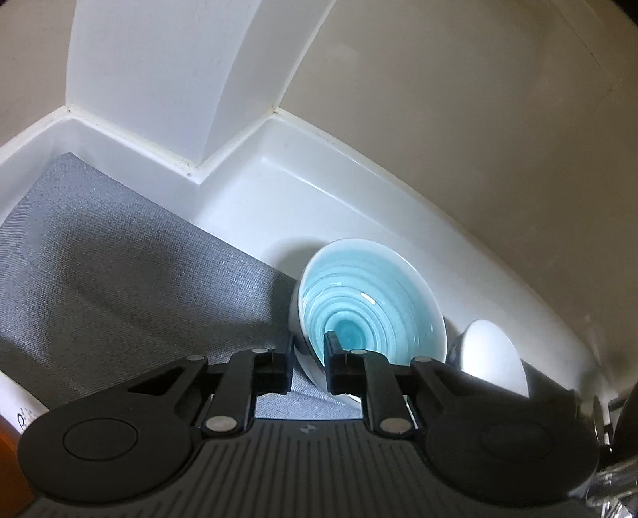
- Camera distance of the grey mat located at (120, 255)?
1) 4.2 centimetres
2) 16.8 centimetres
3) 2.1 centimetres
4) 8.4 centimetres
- 2)
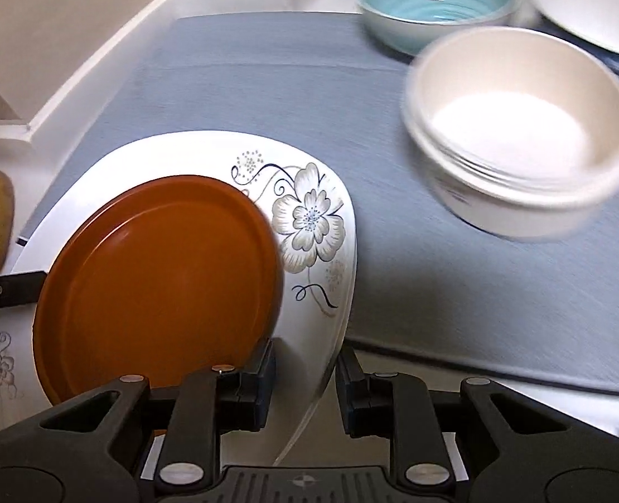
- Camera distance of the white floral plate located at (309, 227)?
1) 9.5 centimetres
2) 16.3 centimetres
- 2)
